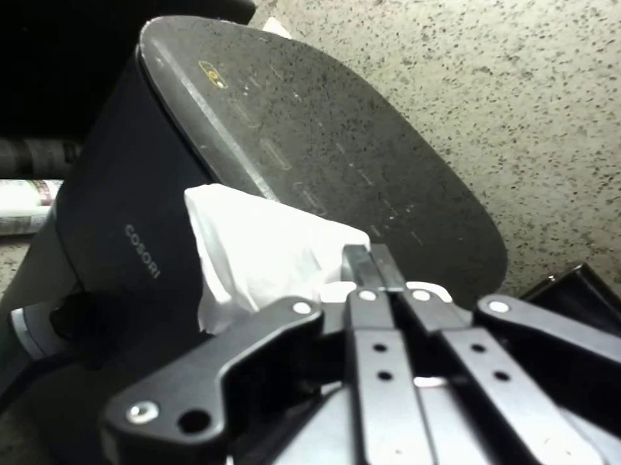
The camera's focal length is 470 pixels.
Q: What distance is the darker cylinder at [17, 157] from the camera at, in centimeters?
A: roughly 46 cm
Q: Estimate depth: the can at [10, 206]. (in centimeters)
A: roughly 42 cm
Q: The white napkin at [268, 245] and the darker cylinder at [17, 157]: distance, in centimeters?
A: roughly 41 cm
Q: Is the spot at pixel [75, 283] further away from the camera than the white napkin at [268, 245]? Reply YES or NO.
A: YES
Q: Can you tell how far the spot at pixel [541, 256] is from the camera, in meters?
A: roughly 0.41 m
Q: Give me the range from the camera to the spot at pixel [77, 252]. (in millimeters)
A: roughly 293 mm
